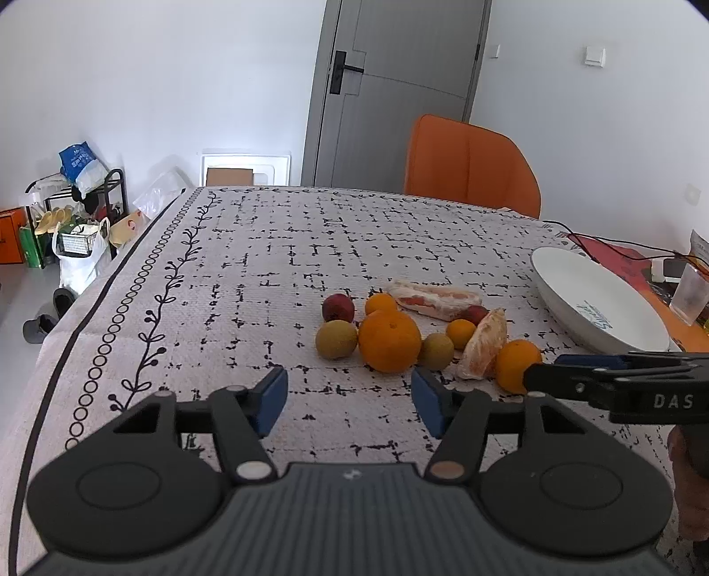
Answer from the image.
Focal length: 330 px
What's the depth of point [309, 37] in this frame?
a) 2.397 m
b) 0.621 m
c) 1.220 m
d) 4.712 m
c
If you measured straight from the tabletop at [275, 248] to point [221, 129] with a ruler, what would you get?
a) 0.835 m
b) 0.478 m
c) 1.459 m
c
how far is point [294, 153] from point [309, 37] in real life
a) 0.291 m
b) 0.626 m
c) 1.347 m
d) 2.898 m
b
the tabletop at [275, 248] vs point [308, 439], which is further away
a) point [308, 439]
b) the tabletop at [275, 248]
b
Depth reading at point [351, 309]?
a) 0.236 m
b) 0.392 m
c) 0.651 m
a
